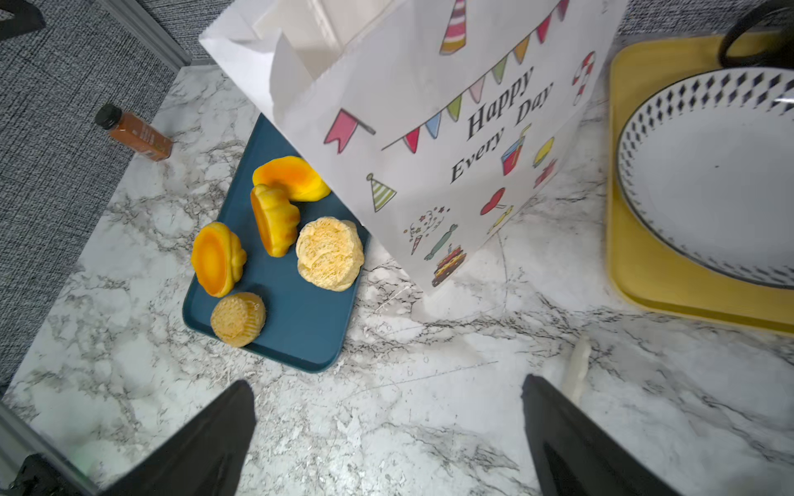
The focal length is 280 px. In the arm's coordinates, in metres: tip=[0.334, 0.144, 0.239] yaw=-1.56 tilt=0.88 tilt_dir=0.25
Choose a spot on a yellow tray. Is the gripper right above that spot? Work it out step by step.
Yellow tray: at (657, 277)
Going straight down, the gripper lands at: (447, 374)
Offset right in the image ≈ 0.209 m
Offset up in the image ≈ 0.083 m
Image right, in the arm's axes = (cos(yaw), sin(yaw)) = (cos(-1.56), sin(-1.56)) = (0.011, -1.000)
Image up, in the arm's axes = (-sin(yaw), cos(yaw)) = (1.000, 0.011)
Move = offset right · image right + offset up · image up = 0.209 · (0.011, -1.000) + 0.083 · (1.000, 0.011) = (0.085, -0.208) m
Goal = tip + move = (0.334, 0.144) + (0.085, -0.208) = (0.419, -0.064) m
Distance to move = √(0.085² + (-0.208)²) = 0.225 m
Lined up (within 0.02 m)? 0.225 ≥ 0.02, so no
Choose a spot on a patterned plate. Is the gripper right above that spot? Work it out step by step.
Patterned plate: at (707, 138)
Going straight down, the gripper lands at: (447, 374)
Offset right in the image ≈ 0.287 m
Offset up in the image ≈ 0.216 m
Image right, in the arm's axes = (cos(yaw), sin(yaw)) = (cos(-1.56), sin(-1.56)) = (0.011, -1.000)
Image up, in the arm's axes = (-sin(yaw), cos(yaw)) = (1.000, 0.011)
Move = offset right · image right + offset up · image up = 0.287 · (0.011, -1.000) + 0.216 · (1.000, 0.011) = (0.219, -0.285) m
Goal = tip + move = (0.334, 0.144) + (0.219, -0.285) = (0.553, -0.141) m
Distance to move = √(0.219² + (-0.285)²) = 0.359 m
Lined up (within 0.02 m)? 0.359 ≥ 0.02, so no
